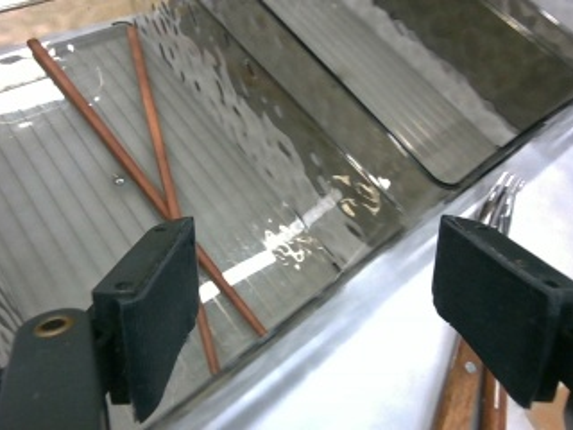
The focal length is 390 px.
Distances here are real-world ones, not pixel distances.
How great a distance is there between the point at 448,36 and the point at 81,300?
12.07 inches

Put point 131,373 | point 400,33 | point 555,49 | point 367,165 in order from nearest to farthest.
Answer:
point 131,373 < point 367,165 < point 555,49 < point 400,33

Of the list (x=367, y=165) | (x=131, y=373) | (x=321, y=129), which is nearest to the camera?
(x=131, y=373)

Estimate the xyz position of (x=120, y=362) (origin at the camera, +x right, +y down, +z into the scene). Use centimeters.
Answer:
(-2.8, 2.5, 6.6)

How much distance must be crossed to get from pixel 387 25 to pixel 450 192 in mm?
221

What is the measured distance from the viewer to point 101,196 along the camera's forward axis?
0.733 feet

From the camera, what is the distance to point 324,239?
9.09 inches

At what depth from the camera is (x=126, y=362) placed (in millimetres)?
66

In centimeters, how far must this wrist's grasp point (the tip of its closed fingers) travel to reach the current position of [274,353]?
11.0

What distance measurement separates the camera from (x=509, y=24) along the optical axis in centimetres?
26.0

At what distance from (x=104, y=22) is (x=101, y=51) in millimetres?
29

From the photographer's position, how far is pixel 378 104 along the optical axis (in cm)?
30.2

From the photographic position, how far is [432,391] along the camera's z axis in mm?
207

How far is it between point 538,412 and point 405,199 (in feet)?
0.444

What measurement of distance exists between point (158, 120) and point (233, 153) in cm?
5.1

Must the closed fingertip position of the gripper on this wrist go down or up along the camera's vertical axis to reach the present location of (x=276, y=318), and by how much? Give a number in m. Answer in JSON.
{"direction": "down", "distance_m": 0.048}

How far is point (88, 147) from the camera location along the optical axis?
0.776 ft

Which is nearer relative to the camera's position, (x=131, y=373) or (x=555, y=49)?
(x=131, y=373)

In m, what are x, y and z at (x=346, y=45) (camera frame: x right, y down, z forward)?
(0.051, -0.144, 0.330)

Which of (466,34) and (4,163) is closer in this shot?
(4,163)

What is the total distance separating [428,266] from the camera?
0.244 meters

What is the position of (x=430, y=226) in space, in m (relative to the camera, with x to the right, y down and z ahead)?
(0.096, 0.008, 0.258)

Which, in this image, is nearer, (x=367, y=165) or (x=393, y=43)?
(x=367, y=165)

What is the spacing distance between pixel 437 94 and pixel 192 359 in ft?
0.905

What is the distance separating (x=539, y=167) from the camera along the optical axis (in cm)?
30.6

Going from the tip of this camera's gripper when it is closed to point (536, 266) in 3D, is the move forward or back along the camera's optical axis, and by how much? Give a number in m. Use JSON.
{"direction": "back", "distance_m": 0.040}

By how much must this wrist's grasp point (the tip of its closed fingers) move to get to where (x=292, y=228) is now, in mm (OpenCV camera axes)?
(-6, 1, 123)
